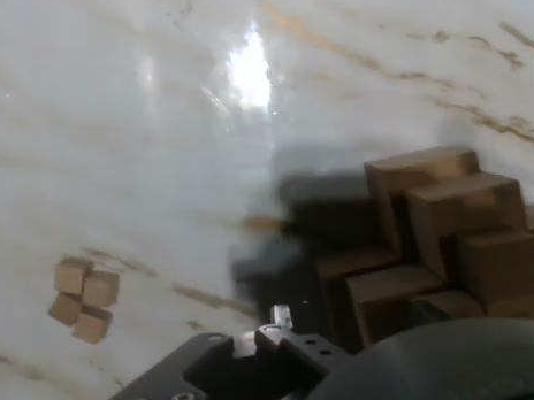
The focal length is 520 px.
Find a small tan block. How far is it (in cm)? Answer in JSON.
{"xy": [93, 323], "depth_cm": 38.5}
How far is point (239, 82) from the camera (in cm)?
38.2
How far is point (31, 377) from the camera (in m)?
0.411
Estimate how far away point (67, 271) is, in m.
0.384
